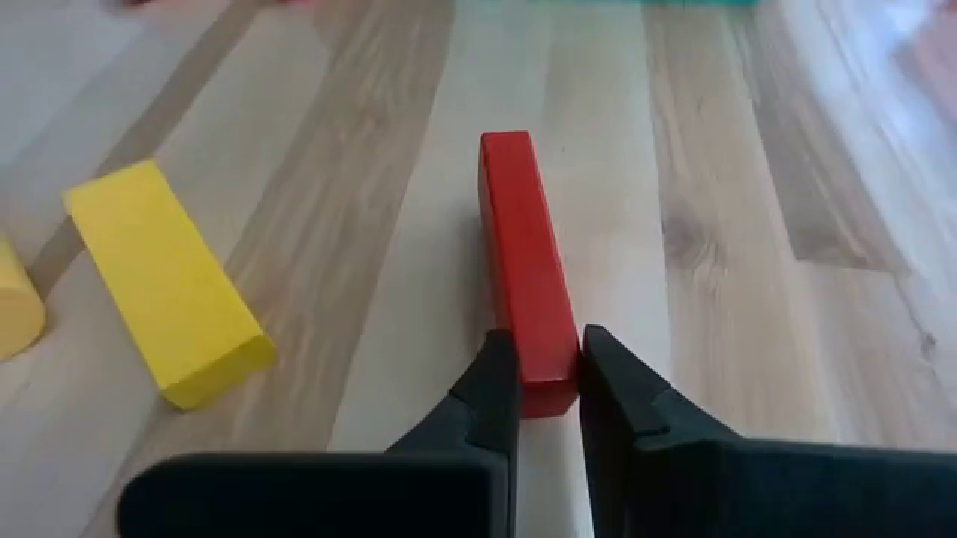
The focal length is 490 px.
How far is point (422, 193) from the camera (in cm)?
16.6
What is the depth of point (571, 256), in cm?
15.4
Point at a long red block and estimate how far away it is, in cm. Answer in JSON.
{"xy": [524, 260], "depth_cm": 11.6}
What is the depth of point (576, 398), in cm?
8.4
